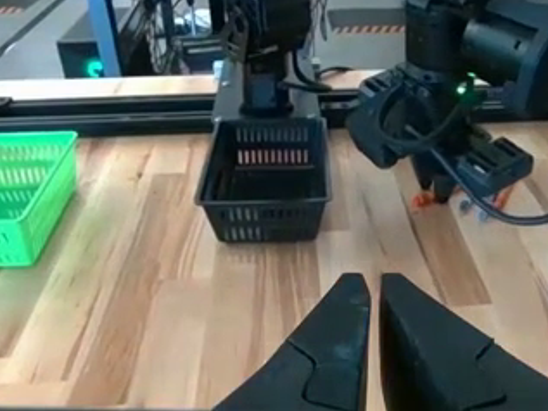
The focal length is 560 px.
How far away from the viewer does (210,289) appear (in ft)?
1.501

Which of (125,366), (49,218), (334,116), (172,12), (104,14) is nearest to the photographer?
(125,366)

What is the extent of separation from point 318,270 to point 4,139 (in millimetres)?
341

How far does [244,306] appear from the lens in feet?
1.437

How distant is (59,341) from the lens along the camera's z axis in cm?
42.0

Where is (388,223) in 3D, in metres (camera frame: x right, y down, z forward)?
(0.107, 0.017, 0.514)

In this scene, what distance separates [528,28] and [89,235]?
40.2 cm

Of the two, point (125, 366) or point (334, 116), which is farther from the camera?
point (334, 116)

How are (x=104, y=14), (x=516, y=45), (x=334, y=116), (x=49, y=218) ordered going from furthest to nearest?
(x=104, y=14), (x=334, y=116), (x=49, y=218), (x=516, y=45)

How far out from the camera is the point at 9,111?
0.724 metres

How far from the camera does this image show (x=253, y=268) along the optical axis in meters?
0.474

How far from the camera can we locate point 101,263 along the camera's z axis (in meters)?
0.491

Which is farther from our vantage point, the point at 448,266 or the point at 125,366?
the point at 448,266

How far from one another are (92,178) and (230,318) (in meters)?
0.266

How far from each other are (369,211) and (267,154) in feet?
0.433

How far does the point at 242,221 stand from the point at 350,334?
1.325 feet

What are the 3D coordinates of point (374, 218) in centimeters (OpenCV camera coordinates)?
(9.5, 1.2, 52.3)

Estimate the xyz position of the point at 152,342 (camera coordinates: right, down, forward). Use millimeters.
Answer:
(-86, 99, 414)

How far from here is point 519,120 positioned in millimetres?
667

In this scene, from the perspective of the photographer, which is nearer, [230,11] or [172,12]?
[230,11]

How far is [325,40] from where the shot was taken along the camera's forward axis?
3299mm

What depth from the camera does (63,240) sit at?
52.2cm

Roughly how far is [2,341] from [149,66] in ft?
6.144
